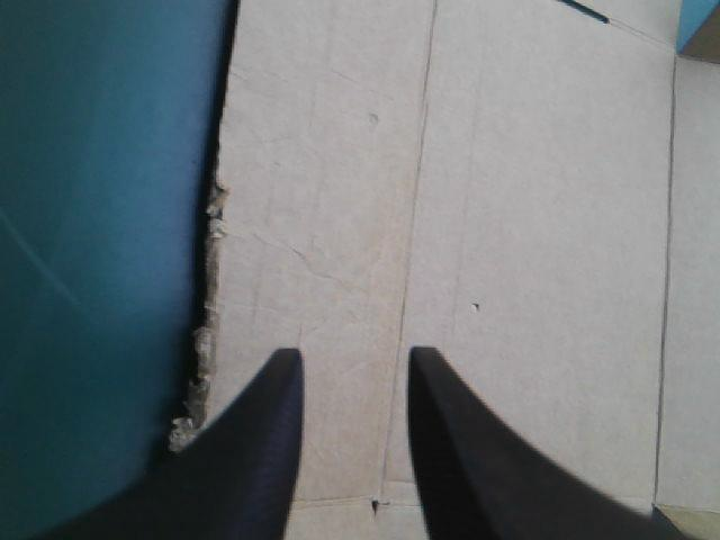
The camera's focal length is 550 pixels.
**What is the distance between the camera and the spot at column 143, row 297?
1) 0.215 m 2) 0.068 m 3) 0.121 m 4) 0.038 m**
1)

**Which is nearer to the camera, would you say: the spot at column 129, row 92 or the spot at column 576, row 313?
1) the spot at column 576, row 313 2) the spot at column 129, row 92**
2)

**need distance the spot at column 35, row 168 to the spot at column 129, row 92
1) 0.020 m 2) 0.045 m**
2)

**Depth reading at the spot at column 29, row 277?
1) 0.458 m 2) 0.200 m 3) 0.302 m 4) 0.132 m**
2)

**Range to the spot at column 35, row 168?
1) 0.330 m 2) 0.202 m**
2)

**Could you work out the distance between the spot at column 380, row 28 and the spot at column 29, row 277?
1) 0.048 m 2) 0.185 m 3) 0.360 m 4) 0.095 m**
2)

